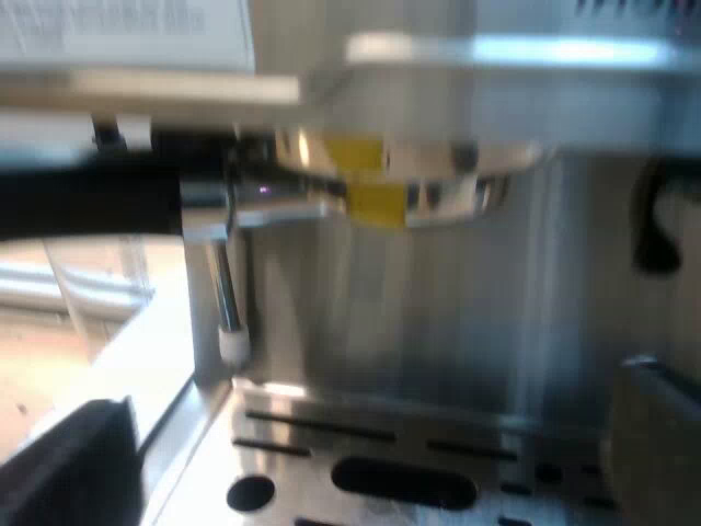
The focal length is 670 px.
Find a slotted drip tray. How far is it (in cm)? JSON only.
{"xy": [286, 459], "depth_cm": 27.0}
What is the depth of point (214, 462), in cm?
26.9
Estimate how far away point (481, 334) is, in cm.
26.7
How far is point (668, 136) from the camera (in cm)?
10.4
